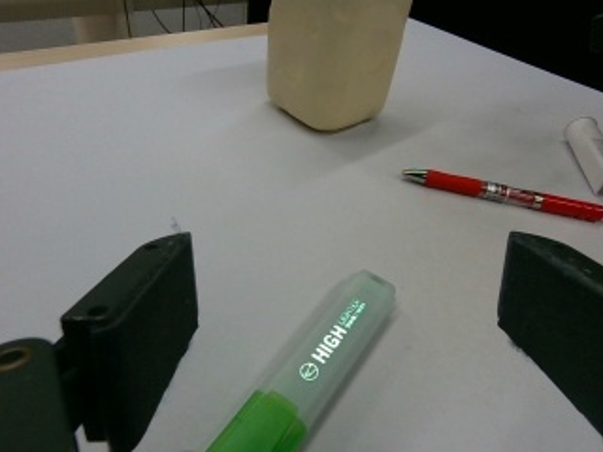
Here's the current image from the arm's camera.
The camera's distance to point <532, 264> comes out to 8.6 cm.
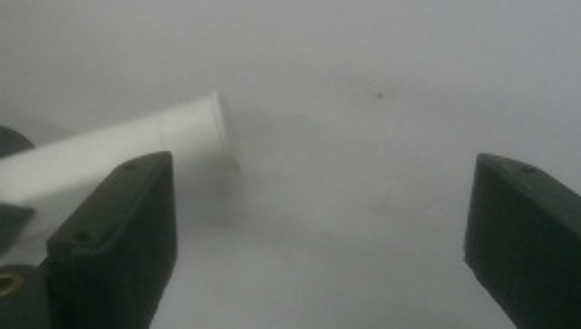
The camera's distance to point <76, 170> comes out to 13.7 cm.
